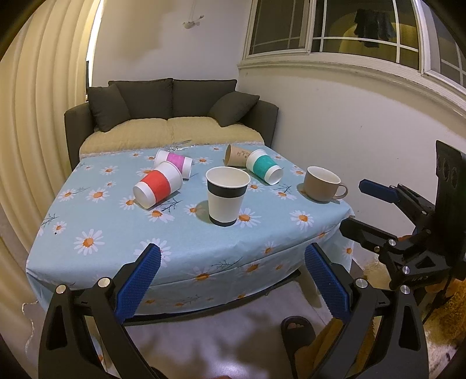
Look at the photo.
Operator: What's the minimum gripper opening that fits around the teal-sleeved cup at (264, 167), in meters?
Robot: about 0.064m
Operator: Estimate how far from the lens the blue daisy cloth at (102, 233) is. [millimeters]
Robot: about 256mm
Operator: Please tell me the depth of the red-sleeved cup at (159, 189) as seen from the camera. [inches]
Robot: about 13.0in
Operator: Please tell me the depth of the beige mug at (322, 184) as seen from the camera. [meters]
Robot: about 0.409m
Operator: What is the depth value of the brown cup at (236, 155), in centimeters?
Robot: about 52.1cm
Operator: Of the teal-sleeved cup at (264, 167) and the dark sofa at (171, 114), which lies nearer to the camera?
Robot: the teal-sleeved cup
